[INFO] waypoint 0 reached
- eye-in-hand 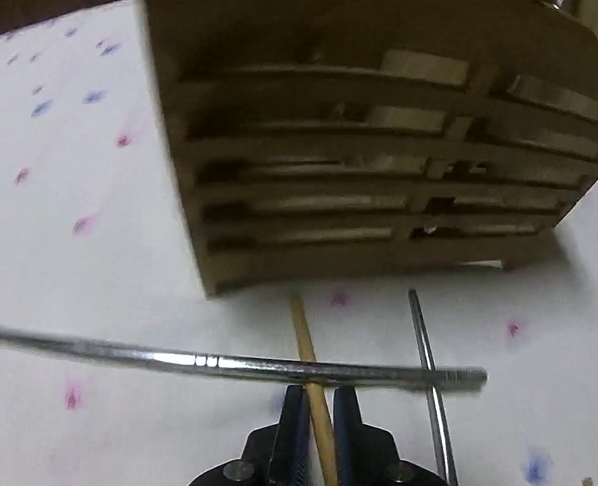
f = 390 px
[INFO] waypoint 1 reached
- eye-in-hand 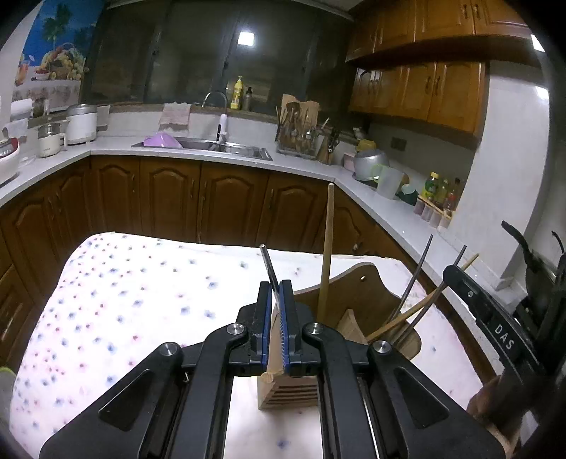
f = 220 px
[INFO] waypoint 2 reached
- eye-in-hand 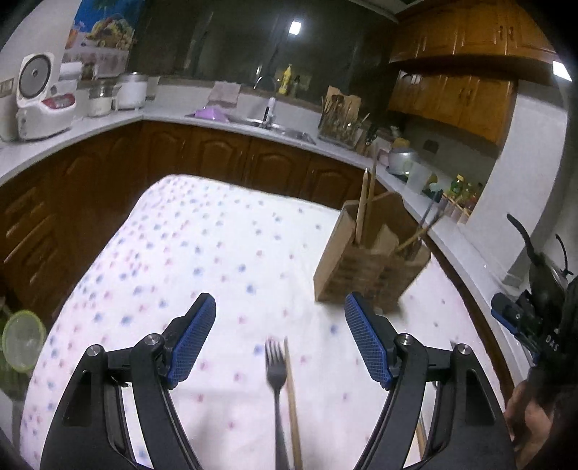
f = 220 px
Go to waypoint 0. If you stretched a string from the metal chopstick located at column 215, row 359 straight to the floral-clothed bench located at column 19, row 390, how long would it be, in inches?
3.1 in
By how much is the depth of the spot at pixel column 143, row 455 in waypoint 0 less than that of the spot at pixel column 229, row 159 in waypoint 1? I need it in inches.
36.3 in
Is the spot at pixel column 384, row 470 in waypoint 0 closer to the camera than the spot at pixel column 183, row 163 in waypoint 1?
Yep
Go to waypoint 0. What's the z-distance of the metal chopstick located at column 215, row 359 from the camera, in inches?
4.9 in
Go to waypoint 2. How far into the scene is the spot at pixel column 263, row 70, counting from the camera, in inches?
57.2 in
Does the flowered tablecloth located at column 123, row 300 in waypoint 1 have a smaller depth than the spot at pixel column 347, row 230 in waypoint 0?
Nope
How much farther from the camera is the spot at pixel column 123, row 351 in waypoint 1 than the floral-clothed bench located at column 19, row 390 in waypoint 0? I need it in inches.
3.8 in
